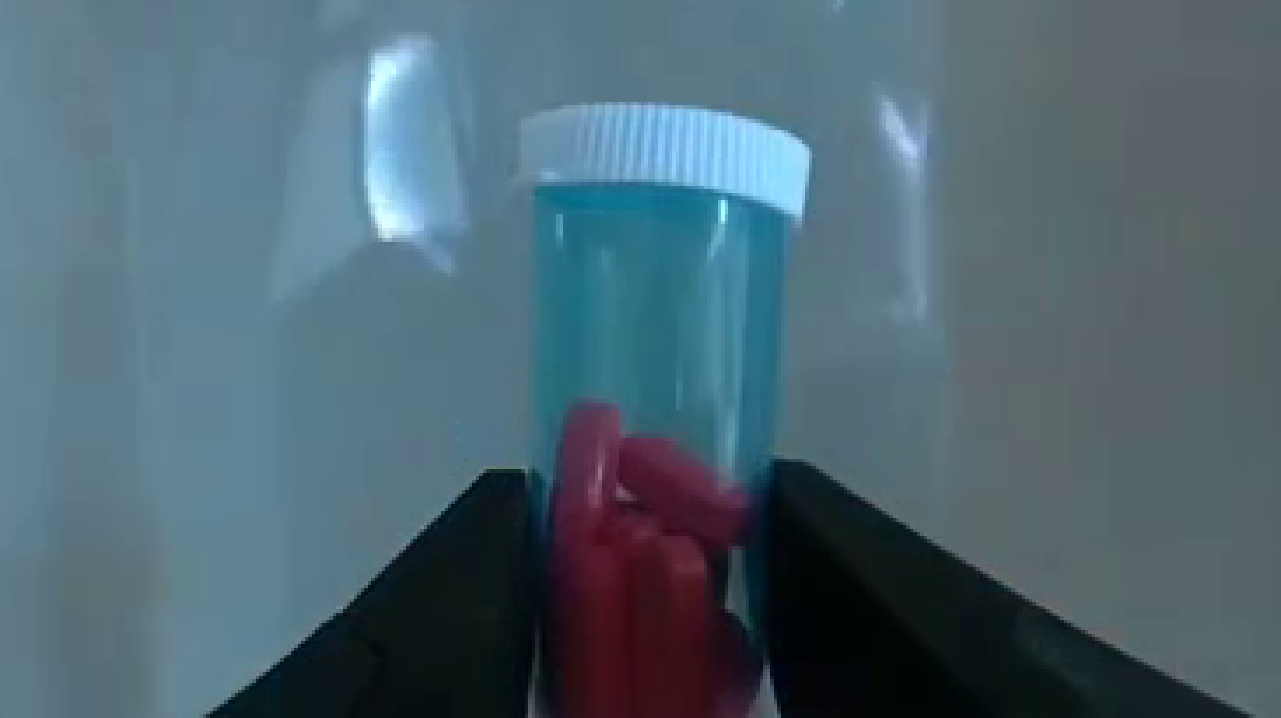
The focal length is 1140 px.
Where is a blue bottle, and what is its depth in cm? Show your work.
Location: (670, 183)
Endpoints: (537, 488), (761, 488)
Apparent size = 761 - 537 = 224 px
Physical size ~ 1.8 cm
Depth = focal length * physical size / apparent size = 1140 * 1.8 / 224 = 9.2 cm
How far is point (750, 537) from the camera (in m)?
0.093
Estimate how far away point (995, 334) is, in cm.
17.1
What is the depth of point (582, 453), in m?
0.092
